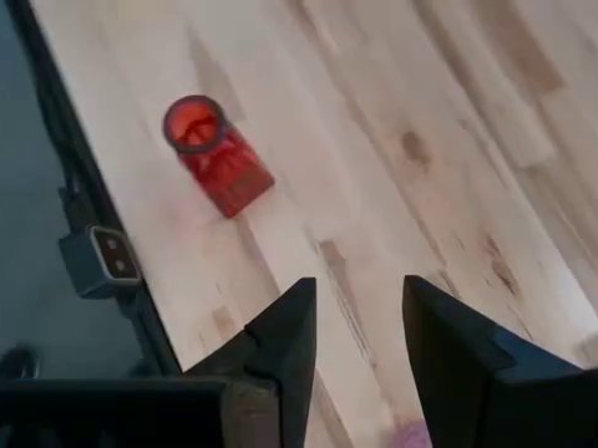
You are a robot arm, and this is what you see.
How much extra distance from the camera does the spot at pixel (127,44) have compared with the spot at pixel (94,283), in centimeters? Roughly is fine. -> 9
How far away does the spot at pixel (593,317) sit from the point where this was shot, in centimeters? Roughly is fine. -> 31
At what distance from the camera does the spot at pixel (330,276) appear, in centimeters? Roughly is fine. -> 33
How far does the spot at pixel (446,70) lie from the point of view of this shot, in centimeters? Roughly is fine. -> 35
Measure the straight-line distance from the spot at pixel (593,317) to the spot at pixel (330,276). Answer in centimeters. Roughly is fine. -> 21
Give me the range from the camera to the spot at pixel (127,243). Answer in centimeters. Roughly is fine. -> 33
